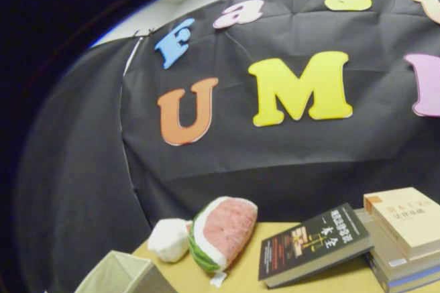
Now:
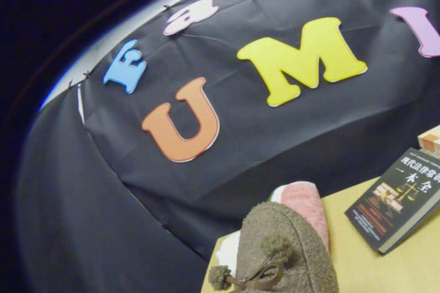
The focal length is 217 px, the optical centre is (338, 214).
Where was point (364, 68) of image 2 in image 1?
[349, 113]
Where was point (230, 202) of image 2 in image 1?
[193, 194]
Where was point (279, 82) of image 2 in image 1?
[269, 105]
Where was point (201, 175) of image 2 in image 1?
[179, 161]
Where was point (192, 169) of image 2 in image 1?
[174, 154]
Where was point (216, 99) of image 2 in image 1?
[217, 102]
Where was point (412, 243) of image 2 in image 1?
[295, 290]
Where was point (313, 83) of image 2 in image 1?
[297, 115]
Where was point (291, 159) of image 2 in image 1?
[253, 178]
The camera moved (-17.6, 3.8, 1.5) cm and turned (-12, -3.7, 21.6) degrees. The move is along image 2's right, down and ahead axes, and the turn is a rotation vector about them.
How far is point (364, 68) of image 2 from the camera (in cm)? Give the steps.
In image 1: (349, 113)
Lens distortion: too large to triangulate
Depth ≈ 55.0 cm
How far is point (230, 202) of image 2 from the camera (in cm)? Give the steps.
In image 1: (193, 194)
Lens distortion: too large to triangulate
Depth ≈ 79.1 cm
